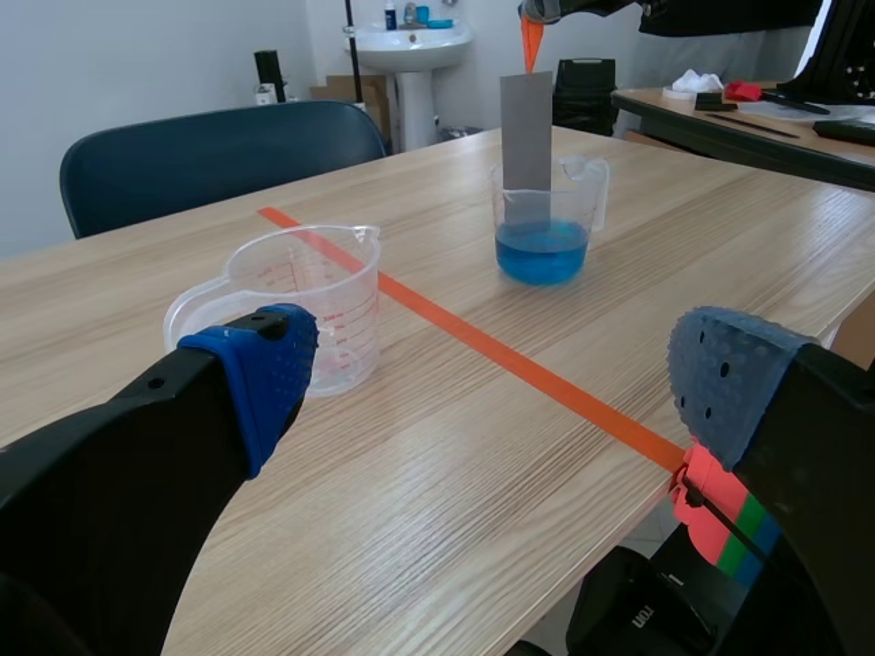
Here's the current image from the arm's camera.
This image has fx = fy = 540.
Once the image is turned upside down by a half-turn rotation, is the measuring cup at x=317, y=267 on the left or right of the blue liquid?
right
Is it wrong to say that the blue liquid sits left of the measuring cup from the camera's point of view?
yes
